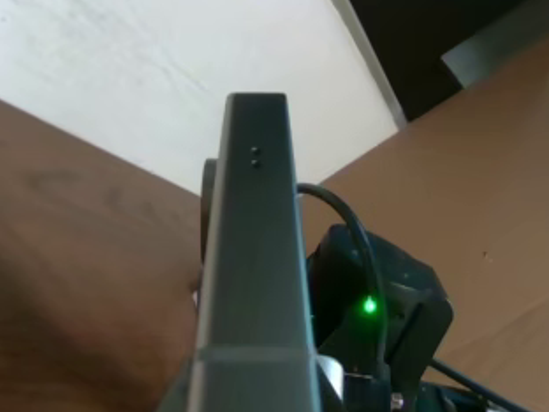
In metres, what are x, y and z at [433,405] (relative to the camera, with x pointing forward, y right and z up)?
(0.318, 0.087, -0.109)

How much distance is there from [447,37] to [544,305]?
47.6 centimetres

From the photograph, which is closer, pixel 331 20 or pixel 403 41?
pixel 331 20

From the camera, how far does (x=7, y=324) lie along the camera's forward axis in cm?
44.3

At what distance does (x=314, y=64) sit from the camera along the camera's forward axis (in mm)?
852

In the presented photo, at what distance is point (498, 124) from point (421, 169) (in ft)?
0.53

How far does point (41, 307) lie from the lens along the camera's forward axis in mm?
489

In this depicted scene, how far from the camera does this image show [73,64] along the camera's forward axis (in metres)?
0.62

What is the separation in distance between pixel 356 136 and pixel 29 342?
792mm

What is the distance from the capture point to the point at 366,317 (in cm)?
22.6

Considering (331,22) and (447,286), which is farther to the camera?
(447,286)

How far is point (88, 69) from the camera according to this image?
63.4cm

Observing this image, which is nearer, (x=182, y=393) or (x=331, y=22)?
(x=182, y=393)

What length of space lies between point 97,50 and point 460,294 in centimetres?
70.7

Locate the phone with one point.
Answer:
(263, 217)

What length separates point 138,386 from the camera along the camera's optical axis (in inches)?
21.66

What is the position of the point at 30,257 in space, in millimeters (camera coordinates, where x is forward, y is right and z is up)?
(512, -219, -46)

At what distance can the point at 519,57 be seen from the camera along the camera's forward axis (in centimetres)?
108.3
